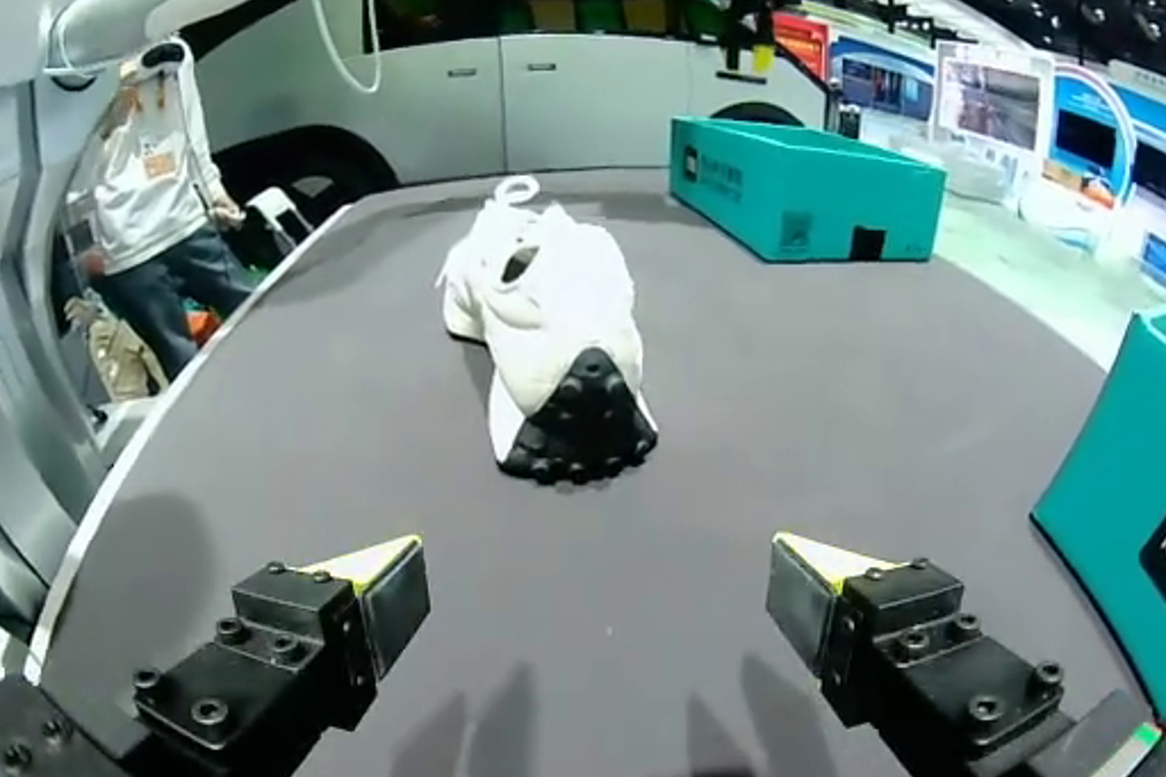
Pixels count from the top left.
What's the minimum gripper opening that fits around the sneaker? 7.8 centimetres
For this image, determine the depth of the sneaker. 22.5 centimetres
